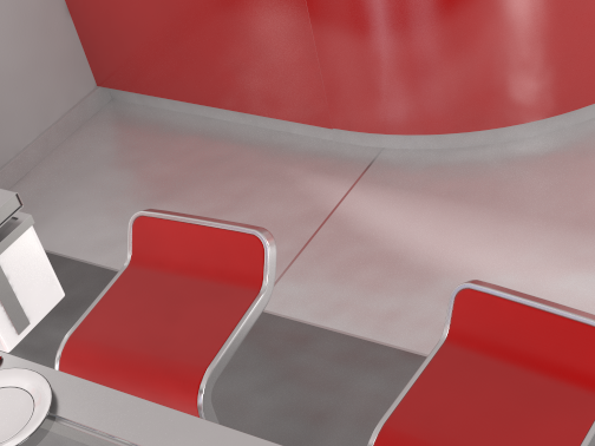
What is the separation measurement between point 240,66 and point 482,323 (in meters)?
2.24

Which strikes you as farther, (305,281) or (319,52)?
(319,52)

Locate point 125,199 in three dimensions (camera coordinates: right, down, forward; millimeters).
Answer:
(-663, -88, 4170)

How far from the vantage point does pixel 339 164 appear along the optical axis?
4084 mm

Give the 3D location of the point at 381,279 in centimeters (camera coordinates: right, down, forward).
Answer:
(29, 19, 353)

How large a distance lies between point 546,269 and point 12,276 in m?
2.49

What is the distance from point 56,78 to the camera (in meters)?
4.51

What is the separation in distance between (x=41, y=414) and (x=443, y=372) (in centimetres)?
80

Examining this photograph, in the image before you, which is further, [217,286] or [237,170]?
[237,170]

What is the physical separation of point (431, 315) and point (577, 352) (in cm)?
129

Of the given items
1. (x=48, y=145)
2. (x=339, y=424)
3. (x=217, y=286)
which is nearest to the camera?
(x=217, y=286)

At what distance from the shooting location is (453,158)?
397 centimetres

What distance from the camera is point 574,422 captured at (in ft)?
6.53

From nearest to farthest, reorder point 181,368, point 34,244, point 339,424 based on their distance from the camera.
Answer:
1. point 34,244
2. point 181,368
3. point 339,424

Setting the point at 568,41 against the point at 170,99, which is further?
the point at 170,99

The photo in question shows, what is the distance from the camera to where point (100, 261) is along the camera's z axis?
390 centimetres

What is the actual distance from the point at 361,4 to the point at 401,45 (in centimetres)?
20

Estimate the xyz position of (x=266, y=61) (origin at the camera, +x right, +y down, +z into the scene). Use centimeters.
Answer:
(-12, -62, 408)

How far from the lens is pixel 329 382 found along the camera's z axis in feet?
10.5

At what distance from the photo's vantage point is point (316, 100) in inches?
160

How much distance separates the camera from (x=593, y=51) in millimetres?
3773

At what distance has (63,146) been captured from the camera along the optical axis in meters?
4.56

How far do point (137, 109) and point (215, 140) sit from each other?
50 centimetres
